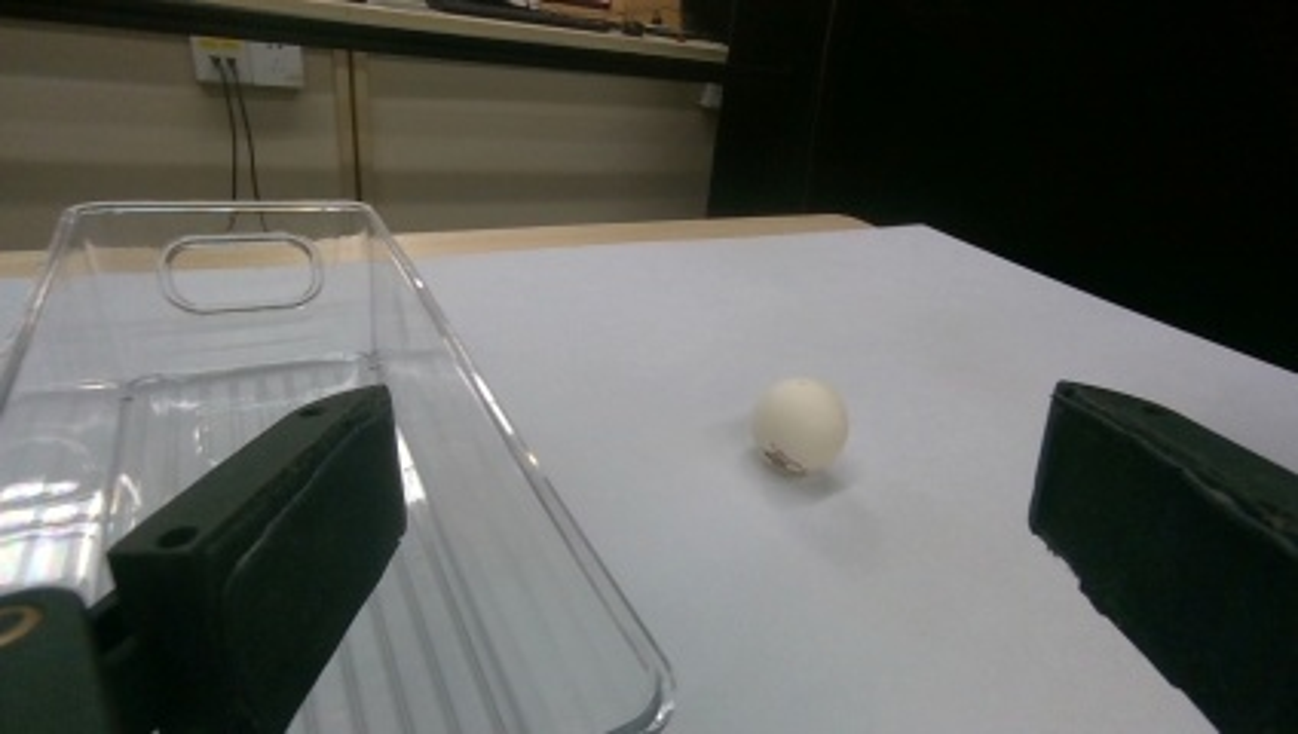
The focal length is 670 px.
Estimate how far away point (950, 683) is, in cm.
19.8
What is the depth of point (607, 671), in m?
0.115
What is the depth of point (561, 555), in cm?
12.9
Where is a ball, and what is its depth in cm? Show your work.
Location: (797, 423)
Edge pixels: (799, 377), (799, 475)
Size in the image = 475 - 377 = 98 px
Real size ≈ 3.9 cm
Distance from the camera = focal length · real size / size in the image = 670 · 3.9 / 98 = 26.7 cm
